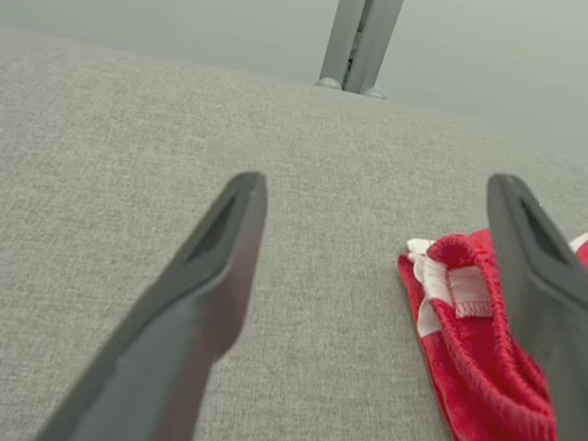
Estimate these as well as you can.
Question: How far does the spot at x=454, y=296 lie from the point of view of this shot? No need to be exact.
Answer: 23 centimeters.

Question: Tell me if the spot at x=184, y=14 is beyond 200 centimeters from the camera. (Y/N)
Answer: N.

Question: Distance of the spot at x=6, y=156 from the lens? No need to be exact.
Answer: 27 centimeters.

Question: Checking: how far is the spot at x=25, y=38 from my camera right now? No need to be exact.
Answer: 38 centimeters.

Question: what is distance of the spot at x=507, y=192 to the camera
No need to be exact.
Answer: 9 centimeters.

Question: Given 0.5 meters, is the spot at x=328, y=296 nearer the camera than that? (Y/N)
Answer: Y.

